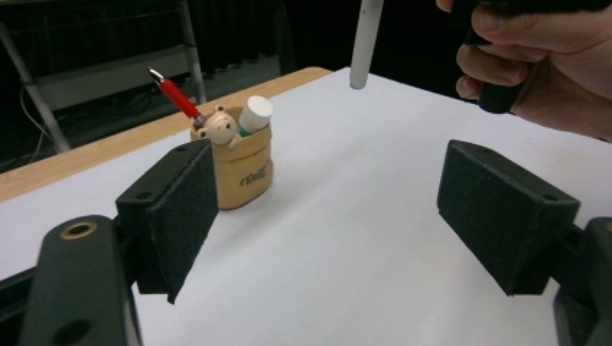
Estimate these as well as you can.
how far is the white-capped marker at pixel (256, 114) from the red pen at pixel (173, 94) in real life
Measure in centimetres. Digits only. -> 7.7
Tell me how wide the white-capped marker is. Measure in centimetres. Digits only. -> 2.6
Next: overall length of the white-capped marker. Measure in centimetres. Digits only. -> 3.8
